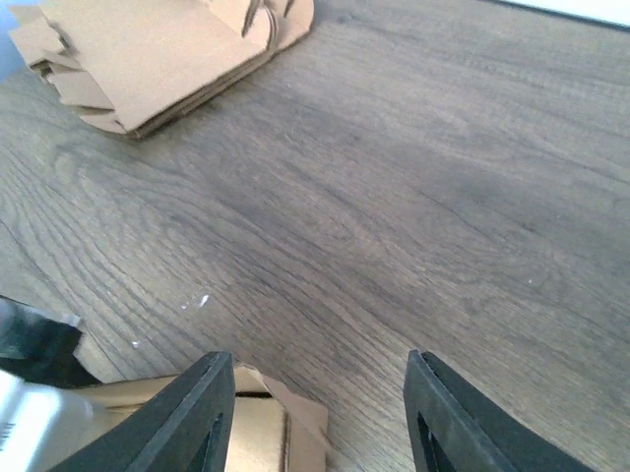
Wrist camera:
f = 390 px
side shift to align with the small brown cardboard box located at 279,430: 0.7 in left.
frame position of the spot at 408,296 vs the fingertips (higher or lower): Higher.
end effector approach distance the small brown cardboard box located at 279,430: 1.7 in.
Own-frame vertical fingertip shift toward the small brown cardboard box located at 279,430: Down.
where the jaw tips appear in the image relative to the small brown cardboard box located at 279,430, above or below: Above.
